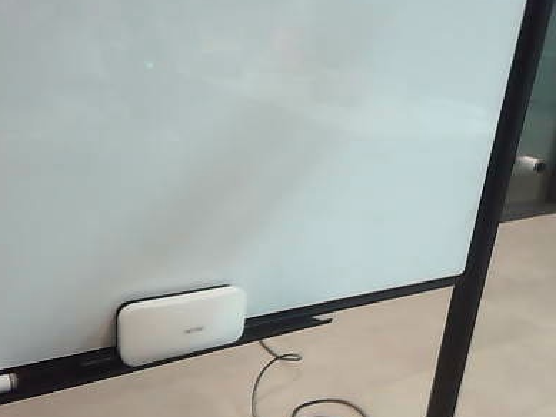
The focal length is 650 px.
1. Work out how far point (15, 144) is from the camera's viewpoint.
52.9 cm
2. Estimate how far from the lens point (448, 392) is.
99.4 cm
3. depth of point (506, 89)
84.4 cm
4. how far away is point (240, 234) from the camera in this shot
67.2 cm
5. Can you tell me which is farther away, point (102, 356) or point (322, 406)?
point (322, 406)
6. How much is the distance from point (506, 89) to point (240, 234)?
42.2 cm
